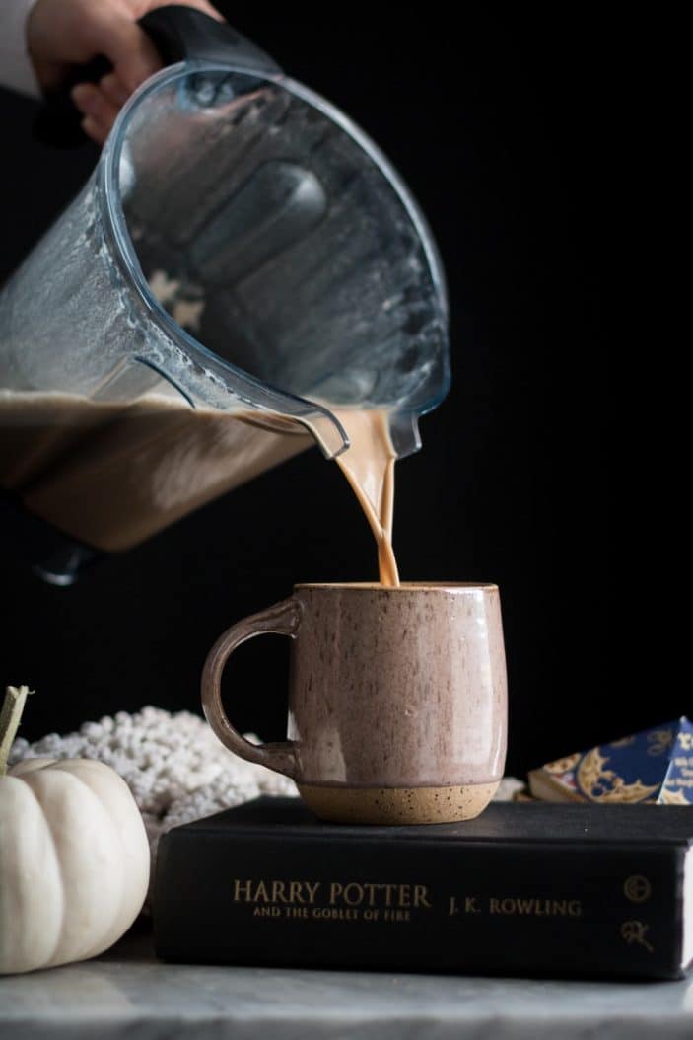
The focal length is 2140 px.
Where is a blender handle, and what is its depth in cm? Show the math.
Location: (201, 39)
Endpoints: (140, 19), (281, 70)
Size in the image = √((281 − 140)² + (70 − 19)²) = 150 px
Physical size ≈ 6.5 cm
Depth = focal length × physical size / size in the image = 2140 × 6.5 / 150 = 92.7 cm
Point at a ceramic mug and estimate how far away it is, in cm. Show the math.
Location: (382, 700)
Endpoints: (206, 667), (505, 723)
Size in the image = √((505 − 206)² + (723 − 667)²) = 304 px
Physical size ≈ 11.5 cm
Depth = focal length × physical size / size in the image = 2140 × 11.5 / 304 = 81.0 cm
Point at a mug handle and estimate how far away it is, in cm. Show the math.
Location: (212, 686)
Endpoints: (247, 761), (253, 615)
Size in the image = √((253 − 247)² + (761 − 615)²) = 146 px
Physical size ≈ 5.6 cm
Depth = focal length × physical size / size in the image = 2140 × 5.6 / 146 = 82.1 cm
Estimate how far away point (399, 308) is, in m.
1.00
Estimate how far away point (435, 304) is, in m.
1.00
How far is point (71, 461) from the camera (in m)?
0.92
